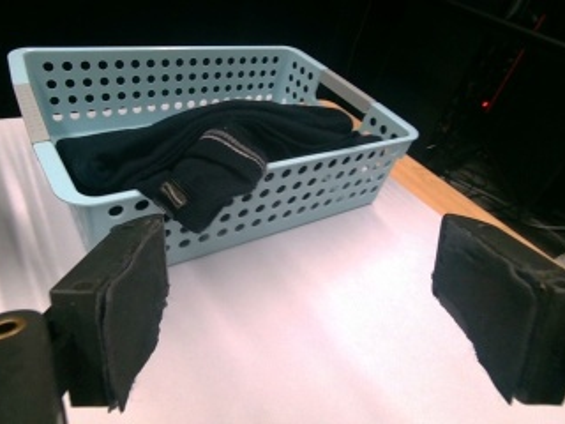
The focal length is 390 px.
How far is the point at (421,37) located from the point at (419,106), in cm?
25.2 centimetres.
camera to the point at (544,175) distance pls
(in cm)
150.6 centimetres.
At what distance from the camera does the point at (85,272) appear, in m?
0.067 metres.
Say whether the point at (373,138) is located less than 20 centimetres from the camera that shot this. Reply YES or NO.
NO.
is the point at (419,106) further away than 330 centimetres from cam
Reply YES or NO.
NO.
